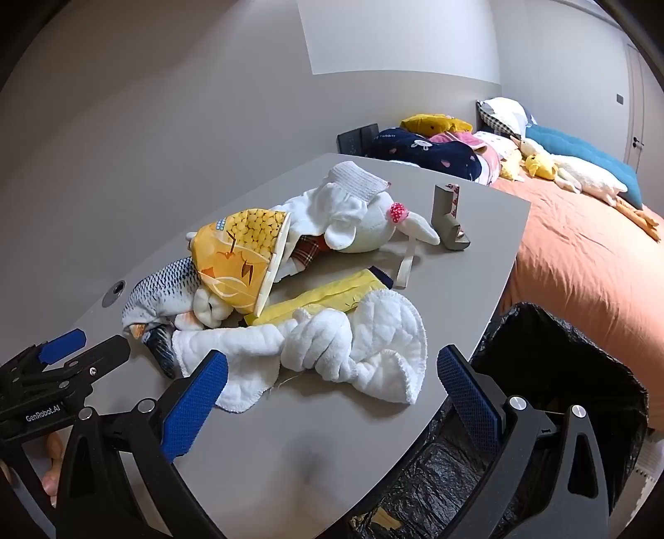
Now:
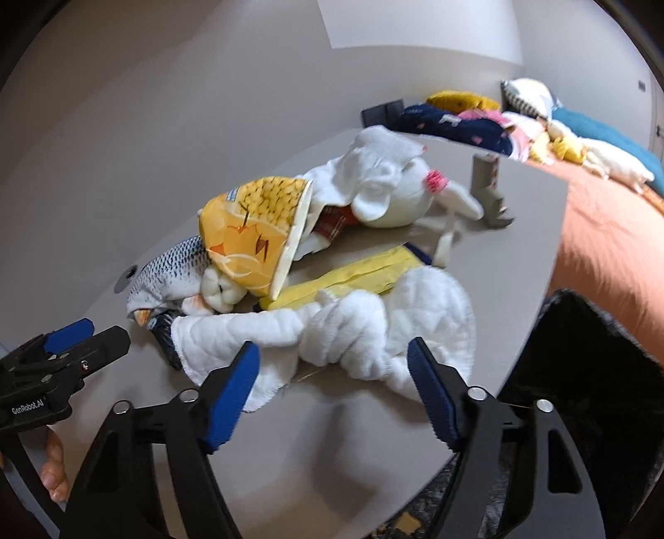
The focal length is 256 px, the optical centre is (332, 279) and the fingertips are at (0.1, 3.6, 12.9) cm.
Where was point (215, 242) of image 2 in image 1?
[206, 266]
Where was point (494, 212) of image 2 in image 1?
[452, 237]
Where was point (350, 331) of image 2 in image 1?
[322, 342]
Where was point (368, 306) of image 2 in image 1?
[336, 321]
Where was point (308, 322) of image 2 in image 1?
[288, 335]
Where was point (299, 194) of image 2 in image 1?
[279, 225]
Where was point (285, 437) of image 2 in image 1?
[270, 432]
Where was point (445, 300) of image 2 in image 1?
[400, 316]
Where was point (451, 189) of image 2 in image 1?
[412, 219]
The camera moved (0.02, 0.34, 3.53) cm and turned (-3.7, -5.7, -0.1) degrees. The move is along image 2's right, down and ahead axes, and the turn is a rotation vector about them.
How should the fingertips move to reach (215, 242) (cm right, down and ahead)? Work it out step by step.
Match in image 1: (206, 266)
Lens distortion: too large to triangulate
Depth ≈ 19.4 cm
Right of the camera ≈ -9.6 cm
Down from the camera ≈ -3.1 cm
From the fingertips = (right, down, depth) - fingertips = (-9.6, -3.1, 19.4) - (0.1, 3.6, 12.9) = (-9.7, -6.7, 6.5) cm
Between the fingers? no
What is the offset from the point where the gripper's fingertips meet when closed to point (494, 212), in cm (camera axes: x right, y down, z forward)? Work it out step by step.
Match in image 1: (452, 237)
Lens distortion: too large to triangulate
Depth ≈ 20.9 cm
Right of the camera ≈ 16.0 cm
Down from the camera ≈ -6.6 cm
From the fingertips = (right, down, depth) - fingertips = (16.0, -6.6, 20.9) - (0.1, 3.6, 12.9) = (15.9, -10.2, 8.0) cm
Between the fingers? no
